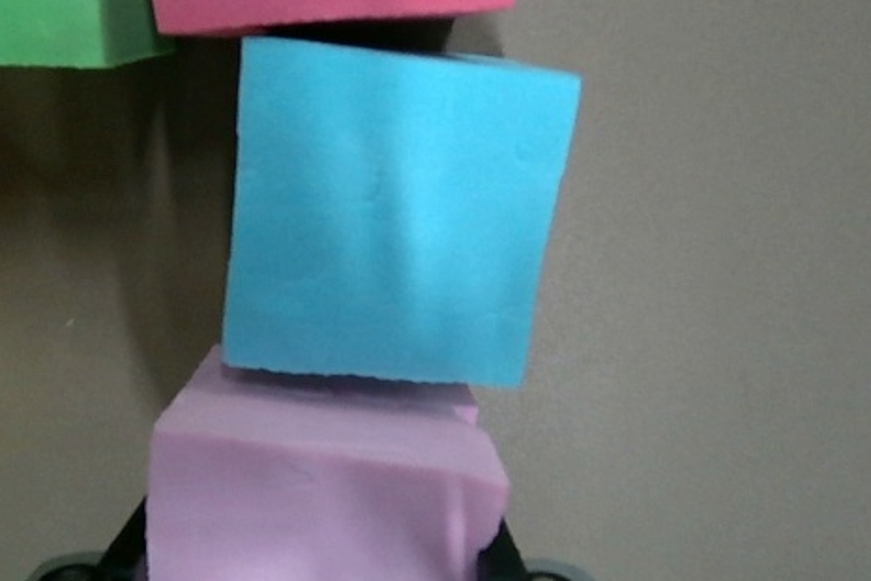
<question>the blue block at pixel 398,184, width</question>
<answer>about 57 millimetres</answer>
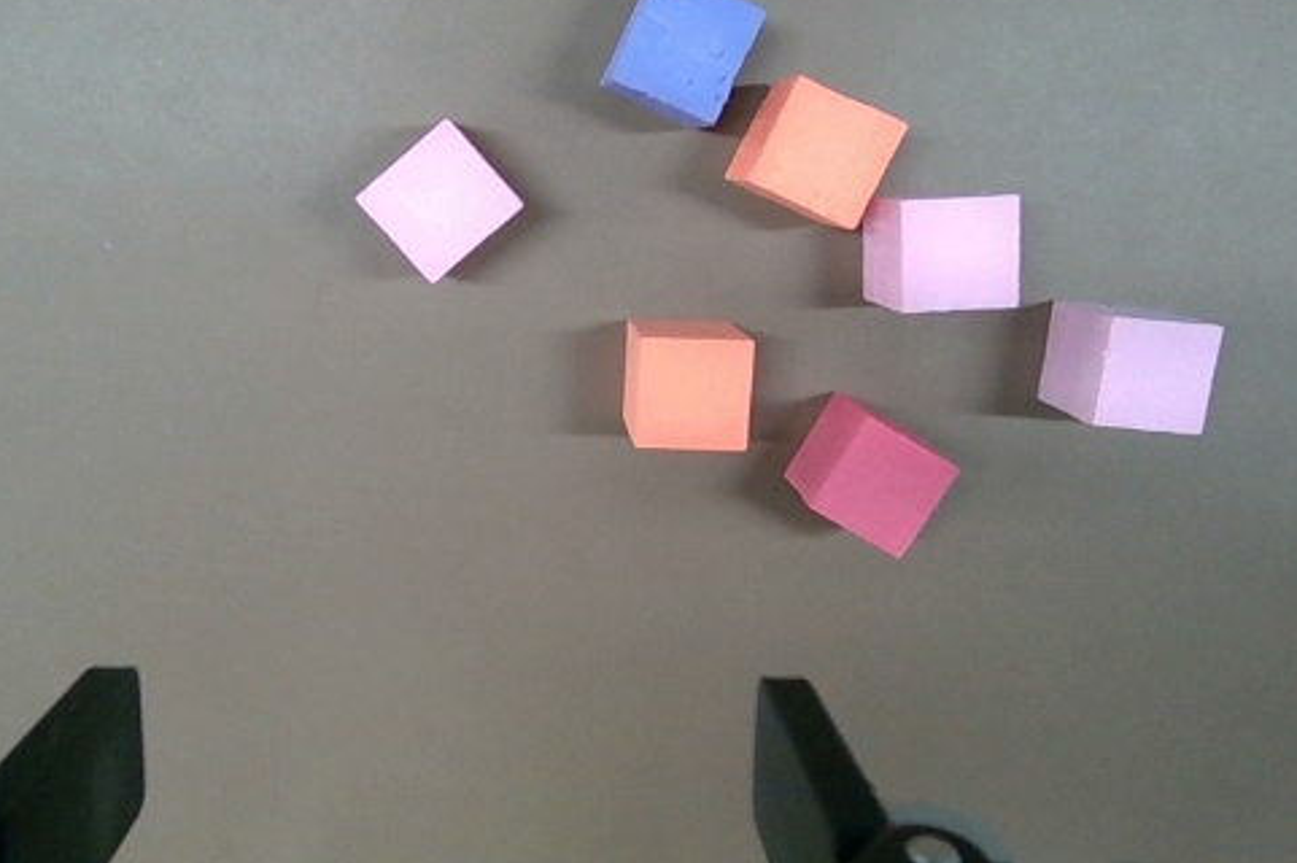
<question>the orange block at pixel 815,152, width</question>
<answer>about 72 millimetres</answer>
